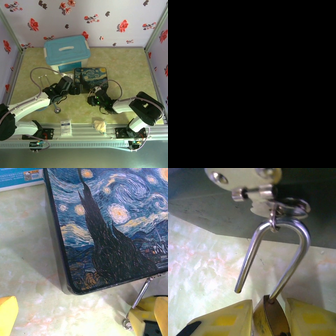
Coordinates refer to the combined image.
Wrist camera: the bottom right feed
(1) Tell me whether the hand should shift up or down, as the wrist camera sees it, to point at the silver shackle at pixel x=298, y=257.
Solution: up
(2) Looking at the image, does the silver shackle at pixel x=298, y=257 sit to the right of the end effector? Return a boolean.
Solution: true
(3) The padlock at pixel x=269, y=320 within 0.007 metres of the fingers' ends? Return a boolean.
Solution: false
